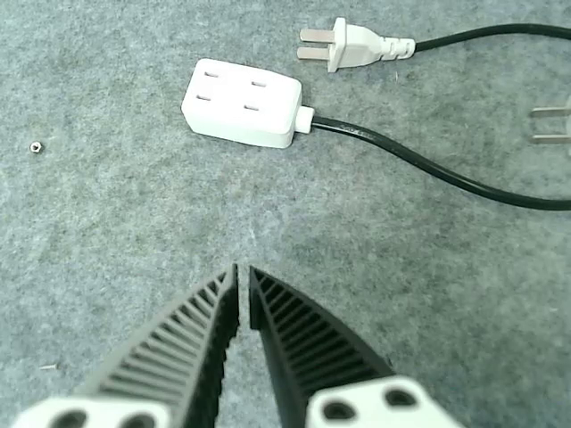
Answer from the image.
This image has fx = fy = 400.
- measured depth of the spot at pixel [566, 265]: 0.181 meters
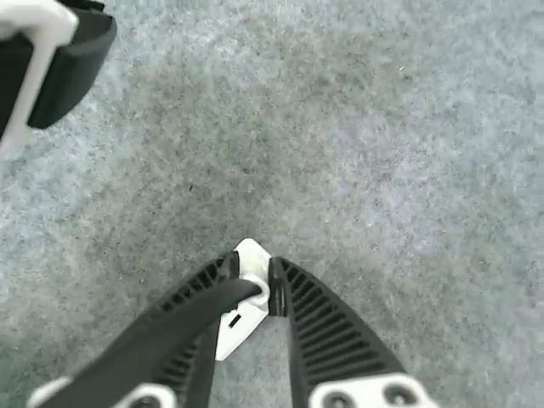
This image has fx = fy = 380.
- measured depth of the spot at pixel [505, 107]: 0.208 meters
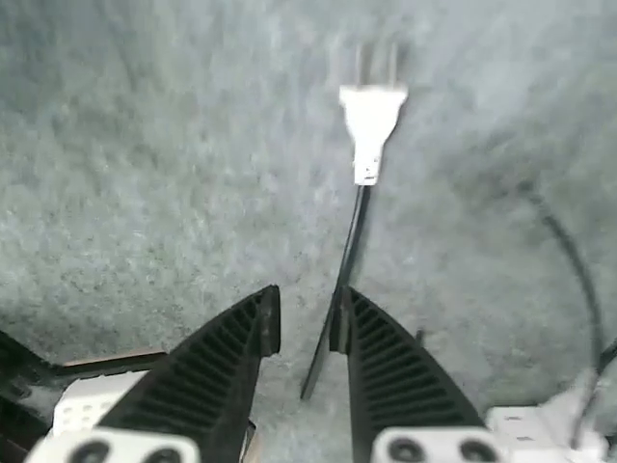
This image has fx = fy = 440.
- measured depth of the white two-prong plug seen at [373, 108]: 0.167 meters
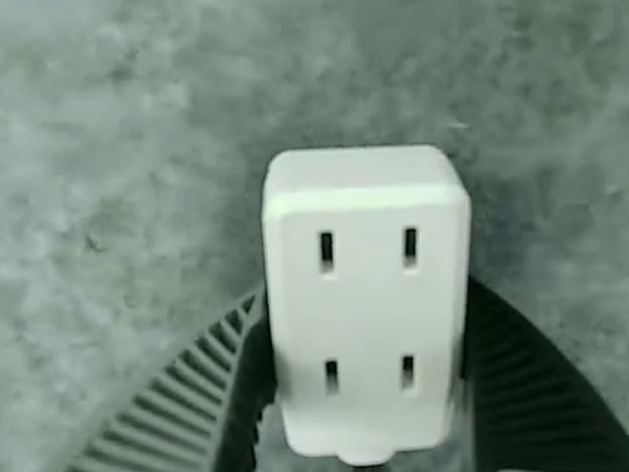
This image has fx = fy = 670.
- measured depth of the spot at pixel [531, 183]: 0.099 meters
